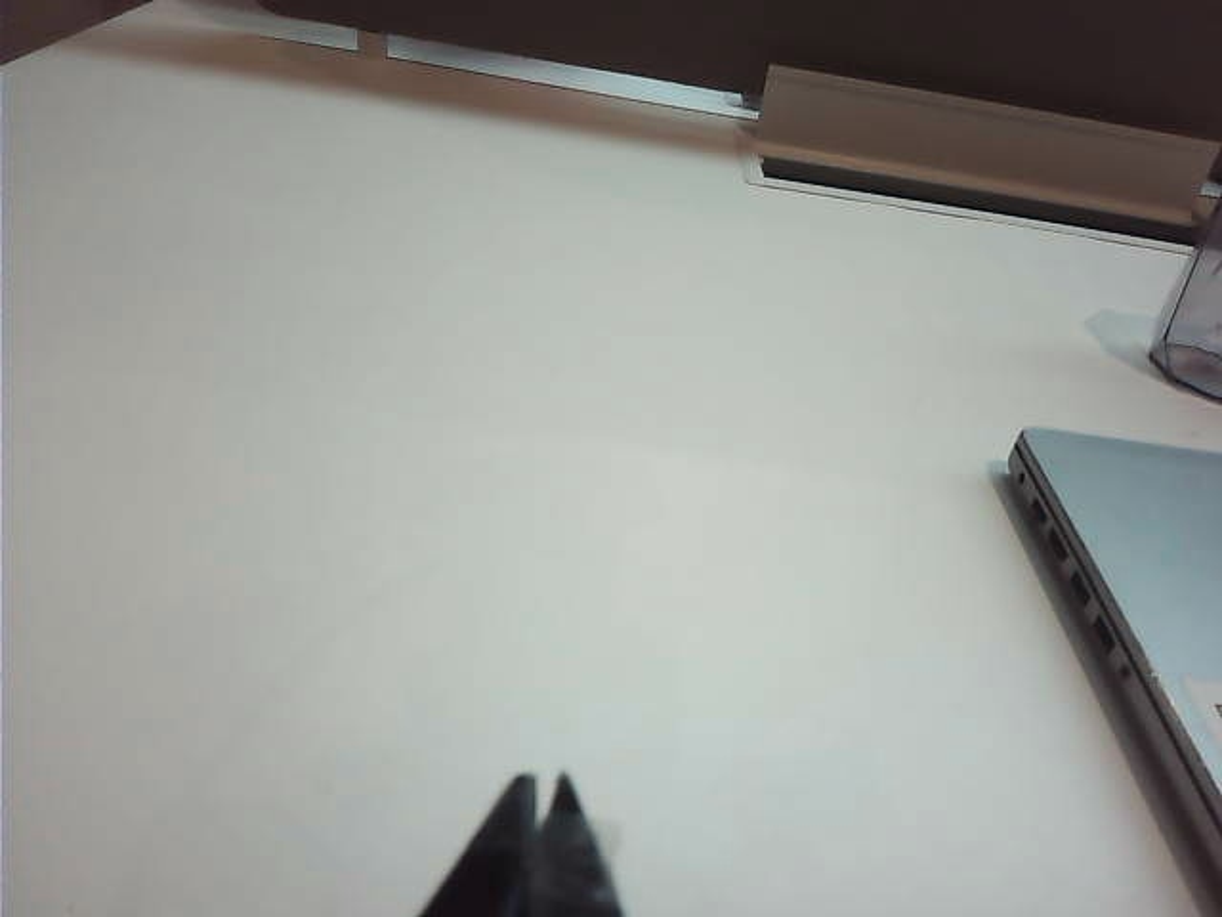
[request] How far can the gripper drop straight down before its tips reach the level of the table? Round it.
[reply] To bring its tips level with the table, the hand must descend 12cm.
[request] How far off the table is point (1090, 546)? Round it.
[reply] Relative to the table, the height of point (1090, 546) is 2cm.
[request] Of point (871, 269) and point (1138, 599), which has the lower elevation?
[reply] Of point (871, 269) and point (1138, 599), point (871, 269) is lower.
